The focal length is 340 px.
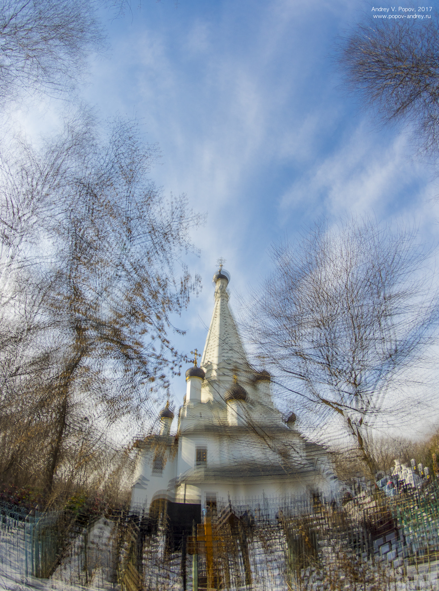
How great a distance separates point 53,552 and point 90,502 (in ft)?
8.65

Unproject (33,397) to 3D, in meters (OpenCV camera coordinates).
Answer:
(-3.49, 1.91, 6.33)

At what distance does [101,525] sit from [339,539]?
5.56 meters

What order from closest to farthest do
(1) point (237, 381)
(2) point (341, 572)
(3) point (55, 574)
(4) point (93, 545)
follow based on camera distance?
(2) point (341, 572), (3) point (55, 574), (4) point (93, 545), (1) point (237, 381)

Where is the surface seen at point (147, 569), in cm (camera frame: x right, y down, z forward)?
(-144, 548, 671)

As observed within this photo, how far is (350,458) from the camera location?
6.34 m

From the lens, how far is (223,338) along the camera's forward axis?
87.9 feet

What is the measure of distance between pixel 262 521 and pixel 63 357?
576cm

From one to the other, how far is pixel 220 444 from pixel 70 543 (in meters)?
17.2

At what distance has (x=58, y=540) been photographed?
20.7 feet

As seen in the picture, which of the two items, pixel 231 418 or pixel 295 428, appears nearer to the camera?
pixel 295 428

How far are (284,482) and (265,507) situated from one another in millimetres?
6927

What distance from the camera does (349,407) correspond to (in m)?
5.95

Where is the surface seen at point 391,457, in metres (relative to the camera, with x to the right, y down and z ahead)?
(6.71, 6.33, 13.14)

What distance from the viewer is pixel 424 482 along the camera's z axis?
6426mm

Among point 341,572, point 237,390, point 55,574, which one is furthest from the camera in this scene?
point 237,390

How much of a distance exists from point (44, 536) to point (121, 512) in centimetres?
263

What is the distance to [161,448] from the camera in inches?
278

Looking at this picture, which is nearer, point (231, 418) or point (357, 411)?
point (357, 411)

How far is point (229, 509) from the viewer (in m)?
8.90

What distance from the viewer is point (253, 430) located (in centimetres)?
725

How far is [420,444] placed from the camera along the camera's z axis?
38.3 ft

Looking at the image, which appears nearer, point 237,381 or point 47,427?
point 47,427
